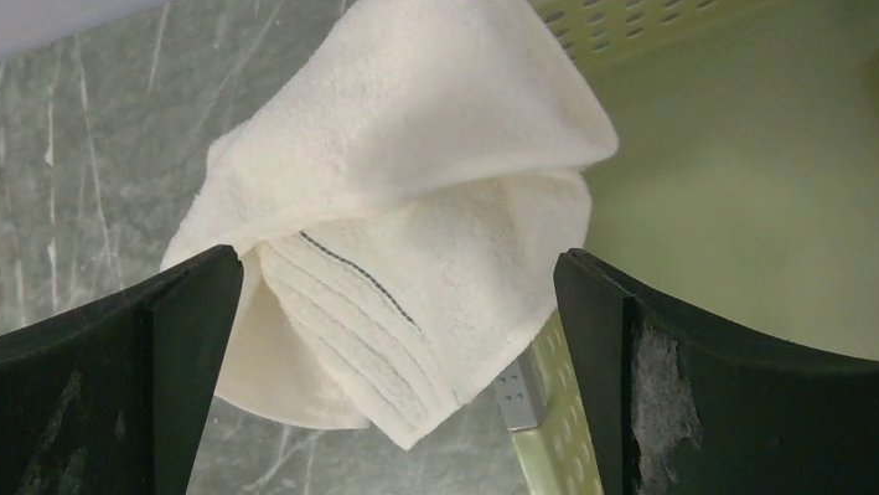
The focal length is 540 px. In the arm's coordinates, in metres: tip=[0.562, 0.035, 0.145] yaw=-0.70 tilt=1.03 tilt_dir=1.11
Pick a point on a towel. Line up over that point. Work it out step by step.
Towel: pixel (394, 197)
Where the gripper would land: (444, 260)
Gap right in the picture ≈ -0.016 m
Gap up in the picture ≈ 0.022 m
Picture right, in the arm's axes = (cos(yaw), sin(yaw)) = (cos(-0.70), sin(-0.70)) = (0.765, -0.644)
Picture up, in the arm's axes = (-sin(yaw), cos(yaw)) = (0.644, 0.765)
Move = gap right × picture right + gap up × picture up = -0.016 × (0.765, -0.644) + 0.022 × (0.644, 0.765) = (0.002, 0.027) m
Target = tip + move = (0.562, 0.035) + (0.002, 0.027) = (0.564, 0.062) m
Length of the move = √(0.002² + 0.027²) = 0.027 m
Lined up before the move (within 0.02 m)? 0.027 ≥ 0.02, so no
